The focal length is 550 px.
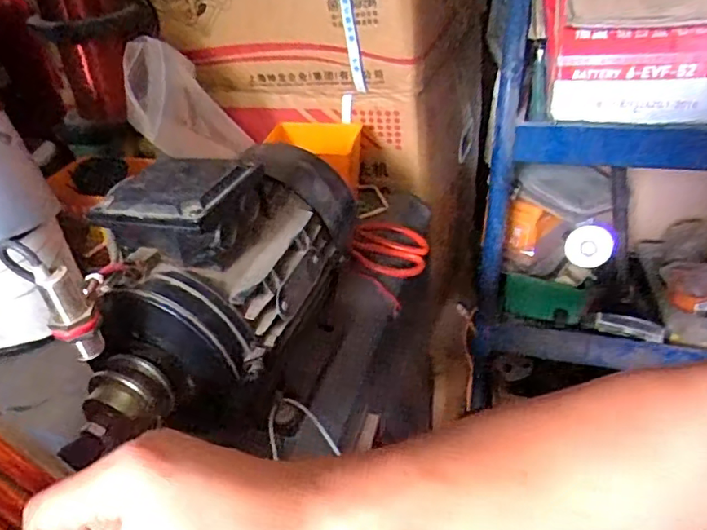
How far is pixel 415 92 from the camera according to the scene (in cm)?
61.9

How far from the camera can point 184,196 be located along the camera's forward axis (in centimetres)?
35.4

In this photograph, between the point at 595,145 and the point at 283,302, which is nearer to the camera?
the point at 283,302

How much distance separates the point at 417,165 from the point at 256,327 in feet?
1.309

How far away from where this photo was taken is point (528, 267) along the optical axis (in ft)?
2.637

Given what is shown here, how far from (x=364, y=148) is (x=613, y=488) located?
0.501 m

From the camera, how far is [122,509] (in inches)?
7.92

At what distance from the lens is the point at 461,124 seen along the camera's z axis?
29.36 inches

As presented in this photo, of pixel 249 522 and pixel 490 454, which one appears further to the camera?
pixel 490 454

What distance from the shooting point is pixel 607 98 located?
572 millimetres

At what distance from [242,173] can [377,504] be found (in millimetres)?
241

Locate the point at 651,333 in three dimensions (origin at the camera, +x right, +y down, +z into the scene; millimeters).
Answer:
(359, 83, 705)

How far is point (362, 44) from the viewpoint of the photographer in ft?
1.972

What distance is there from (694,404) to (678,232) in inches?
22.34

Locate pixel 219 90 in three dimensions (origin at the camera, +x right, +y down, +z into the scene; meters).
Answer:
(-0.170, -0.221, 0.690)

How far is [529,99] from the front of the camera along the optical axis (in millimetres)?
639

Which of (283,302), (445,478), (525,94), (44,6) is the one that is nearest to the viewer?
(445,478)

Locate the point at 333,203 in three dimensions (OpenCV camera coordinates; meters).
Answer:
(-0.018, -0.054, 0.481)

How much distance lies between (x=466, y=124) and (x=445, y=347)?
34.7 cm

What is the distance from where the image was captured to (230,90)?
2.257ft

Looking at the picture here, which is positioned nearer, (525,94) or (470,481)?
(470,481)

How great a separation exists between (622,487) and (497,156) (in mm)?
457

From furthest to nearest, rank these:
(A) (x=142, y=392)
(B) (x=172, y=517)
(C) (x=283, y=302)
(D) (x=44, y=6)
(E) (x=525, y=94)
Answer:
(E) (x=525, y=94) → (D) (x=44, y=6) → (C) (x=283, y=302) → (A) (x=142, y=392) → (B) (x=172, y=517)
